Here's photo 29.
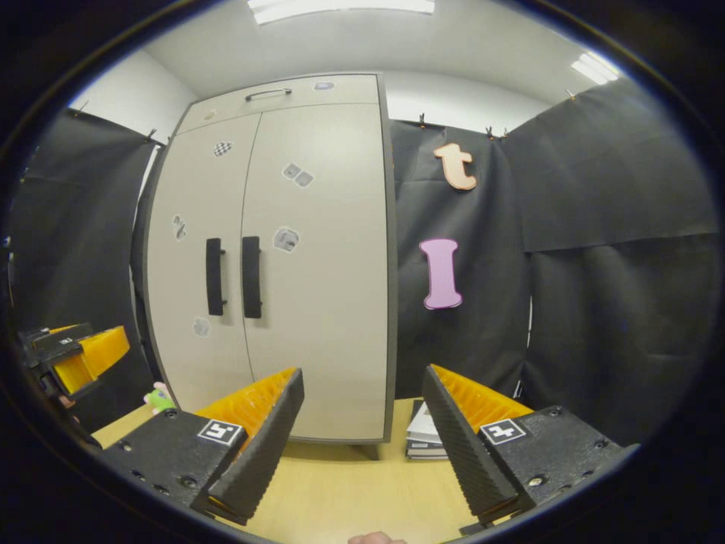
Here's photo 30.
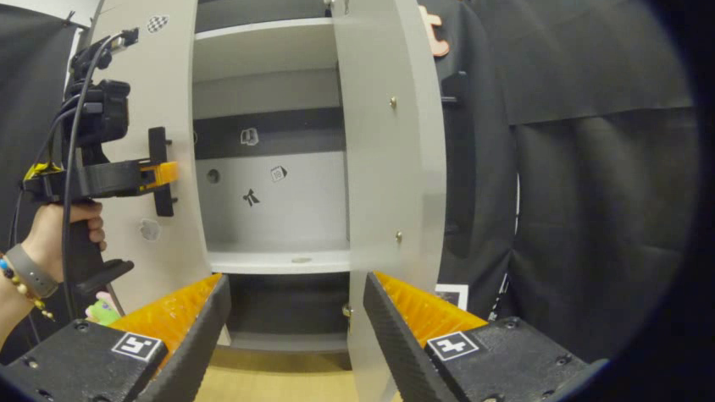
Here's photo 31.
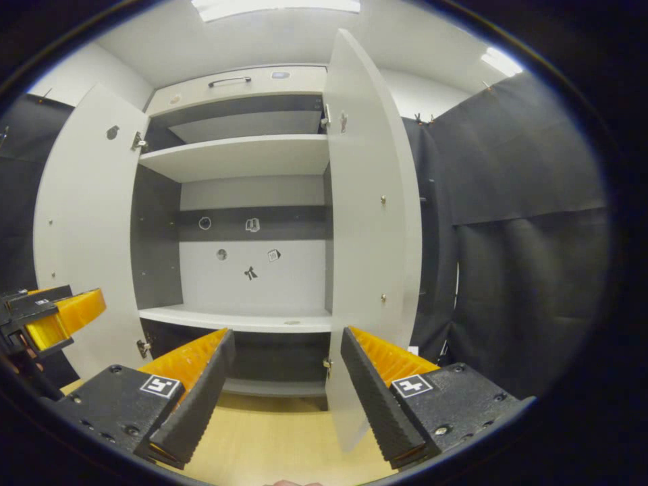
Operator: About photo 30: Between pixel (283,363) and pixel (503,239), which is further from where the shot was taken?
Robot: Pixel (503,239) is further away.
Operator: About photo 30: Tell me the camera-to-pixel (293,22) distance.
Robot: That's 0.335 meters.
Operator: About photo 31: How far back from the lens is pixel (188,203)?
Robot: Its depth is about 0.627 meters.
